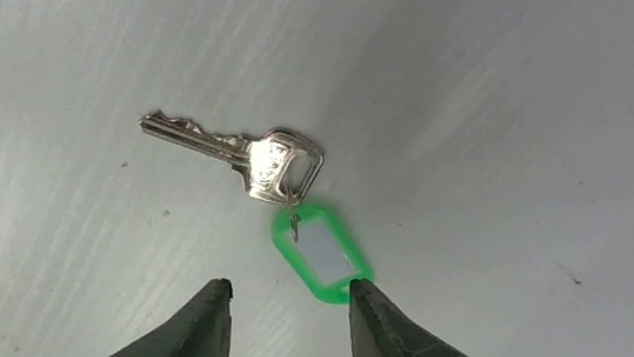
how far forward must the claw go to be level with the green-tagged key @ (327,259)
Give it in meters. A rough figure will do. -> about 0.03 m
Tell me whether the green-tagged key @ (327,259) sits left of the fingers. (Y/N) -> N
